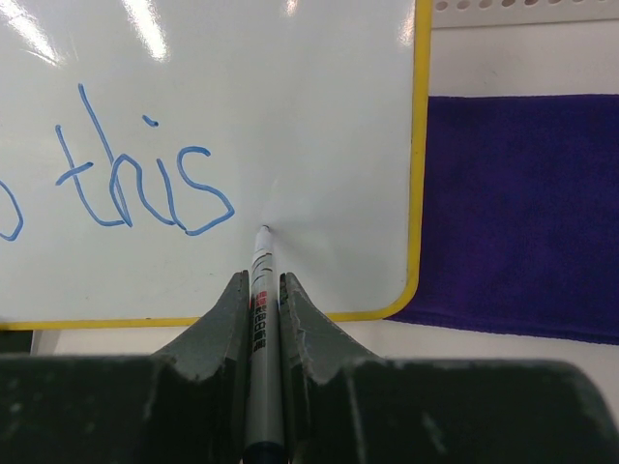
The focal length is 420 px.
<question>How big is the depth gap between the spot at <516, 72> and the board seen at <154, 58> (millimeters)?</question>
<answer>137 mm</answer>
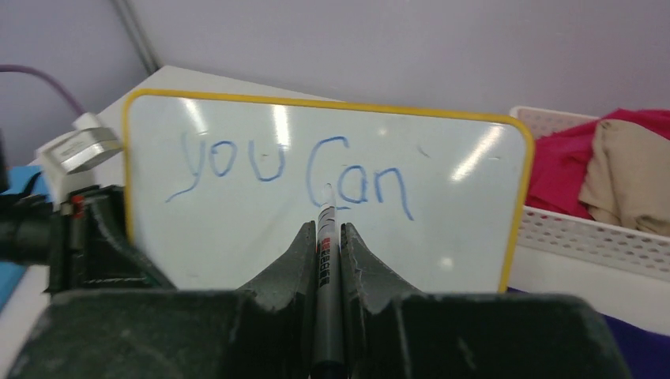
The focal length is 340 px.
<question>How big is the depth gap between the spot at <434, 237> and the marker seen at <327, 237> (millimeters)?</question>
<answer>156 mm</answer>
